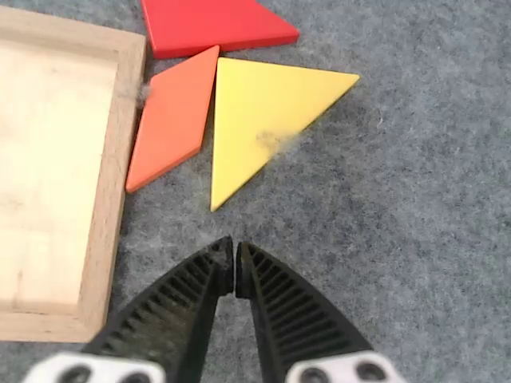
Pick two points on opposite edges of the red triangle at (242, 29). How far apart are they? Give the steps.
Real size ≈ 6.8 cm
Edge pixels: (147, 29), (296, 29)
Size in the image = 296 - 147 = 149 px
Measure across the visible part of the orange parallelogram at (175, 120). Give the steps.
Real size ≈ 2.5 cm
Edge pixels: (142, 112), (204, 127)
Size in the image = √((204 - 142)² + (127 - 112)²) = 64 px
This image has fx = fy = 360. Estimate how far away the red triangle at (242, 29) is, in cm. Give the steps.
Distance = focal length · real size / size in the image = 360 · 6.8 / 149 = 16.4 cm
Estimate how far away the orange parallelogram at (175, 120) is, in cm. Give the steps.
Distance = focal length · real size / size in the image = 360 · 2.5 / 64 = 14.1 cm
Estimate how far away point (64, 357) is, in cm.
7.3
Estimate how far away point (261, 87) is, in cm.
15.9
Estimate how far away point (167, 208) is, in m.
0.15
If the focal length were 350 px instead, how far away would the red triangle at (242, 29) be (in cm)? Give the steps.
Distance = focal length · real size / size in the image = 350 · 6.8 / 149 = 16.0 cm
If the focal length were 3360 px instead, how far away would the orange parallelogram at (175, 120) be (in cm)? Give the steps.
Distance = focal length · real size / size in the image = 3360 · 2.5 / 64 = 131.2 cm
